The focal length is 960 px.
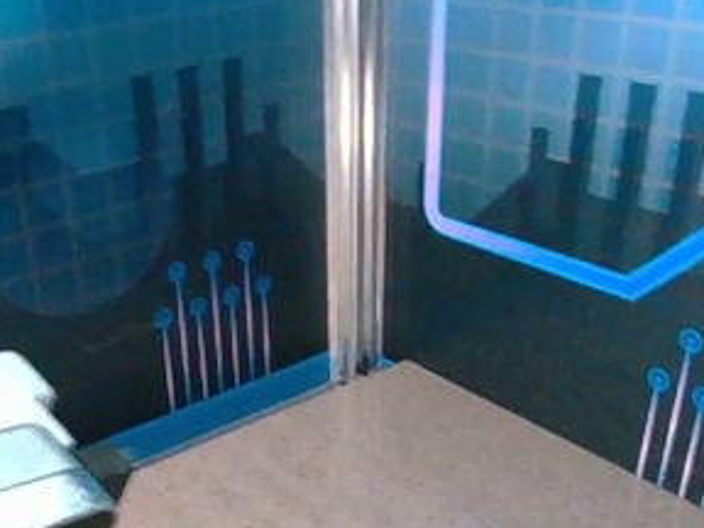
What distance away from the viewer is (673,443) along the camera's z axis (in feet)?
2.449

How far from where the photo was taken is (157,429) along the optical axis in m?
0.846

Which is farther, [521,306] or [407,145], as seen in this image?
[407,145]

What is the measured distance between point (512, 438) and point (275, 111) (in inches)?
13.73

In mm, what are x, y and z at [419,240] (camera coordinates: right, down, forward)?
(60, -20, 910)

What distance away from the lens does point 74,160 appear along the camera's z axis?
2.424 feet

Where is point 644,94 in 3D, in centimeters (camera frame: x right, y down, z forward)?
(19.7, -11.4, 70.5)

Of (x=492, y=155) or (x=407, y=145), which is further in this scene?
(x=407, y=145)

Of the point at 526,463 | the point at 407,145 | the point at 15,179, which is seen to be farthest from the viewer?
the point at 407,145

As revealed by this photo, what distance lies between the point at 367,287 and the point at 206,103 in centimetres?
25.2

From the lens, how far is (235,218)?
33.86 inches

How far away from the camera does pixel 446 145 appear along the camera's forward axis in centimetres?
85.6

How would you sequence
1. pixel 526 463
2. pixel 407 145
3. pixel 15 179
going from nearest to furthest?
pixel 15 179, pixel 526 463, pixel 407 145

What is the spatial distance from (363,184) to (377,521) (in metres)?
0.335

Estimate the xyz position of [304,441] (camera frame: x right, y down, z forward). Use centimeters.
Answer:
(-4.1, 15.2, 81.5)

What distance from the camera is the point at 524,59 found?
2.545 feet

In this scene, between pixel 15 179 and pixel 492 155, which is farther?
pixel 492 155

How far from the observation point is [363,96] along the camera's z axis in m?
0.886

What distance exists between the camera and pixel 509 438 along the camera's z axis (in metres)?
0.822

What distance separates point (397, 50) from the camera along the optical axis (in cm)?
87.7

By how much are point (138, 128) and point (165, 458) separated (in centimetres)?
27.4

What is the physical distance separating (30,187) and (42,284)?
0.080 metres
